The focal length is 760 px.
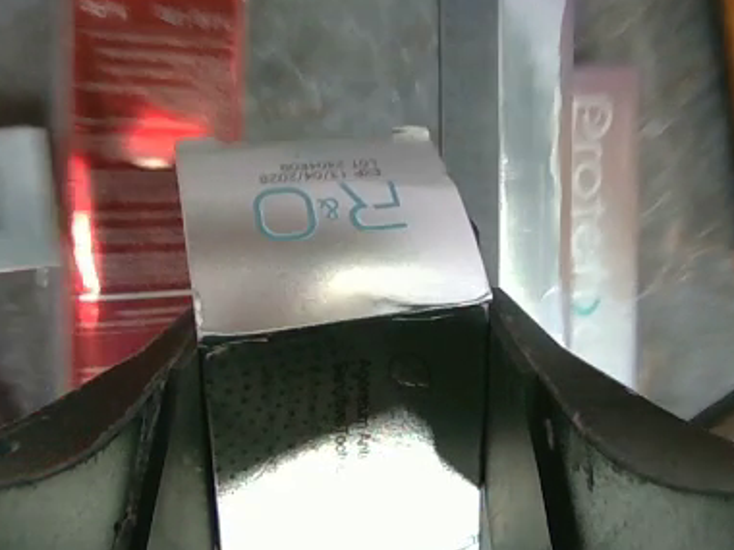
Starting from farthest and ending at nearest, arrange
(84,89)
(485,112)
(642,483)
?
(485,112) > (84,89) > (642,483)

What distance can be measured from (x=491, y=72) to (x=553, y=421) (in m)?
0.227

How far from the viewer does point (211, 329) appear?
4.48 inches

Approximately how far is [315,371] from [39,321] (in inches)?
7.35

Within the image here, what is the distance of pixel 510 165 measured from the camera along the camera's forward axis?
298mm

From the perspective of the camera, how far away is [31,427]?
84 millimetres

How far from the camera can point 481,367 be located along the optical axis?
129 millimetres

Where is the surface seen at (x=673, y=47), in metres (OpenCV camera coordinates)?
(0.161, -0.120, 0.388)

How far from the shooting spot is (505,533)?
116 mm

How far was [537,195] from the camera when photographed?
1.009 ft

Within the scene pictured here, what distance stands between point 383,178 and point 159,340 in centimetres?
4.9

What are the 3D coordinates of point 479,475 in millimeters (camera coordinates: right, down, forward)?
(20, 35, 137)

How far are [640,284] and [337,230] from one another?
31.9 cm

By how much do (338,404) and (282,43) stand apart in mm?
206

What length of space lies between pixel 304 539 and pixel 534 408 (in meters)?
0.054

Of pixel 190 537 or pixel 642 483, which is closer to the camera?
pixel 642 483

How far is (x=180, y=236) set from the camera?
0.807 feet

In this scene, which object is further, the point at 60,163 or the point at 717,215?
the point at 717,215

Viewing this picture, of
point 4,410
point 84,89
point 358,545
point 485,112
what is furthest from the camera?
point 485,112

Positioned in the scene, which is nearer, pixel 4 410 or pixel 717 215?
pixel 4 410

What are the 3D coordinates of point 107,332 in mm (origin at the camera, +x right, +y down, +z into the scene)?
(-82, 18, 241)

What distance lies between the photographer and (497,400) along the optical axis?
11.9cm

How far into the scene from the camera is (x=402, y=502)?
13.3 centimetres
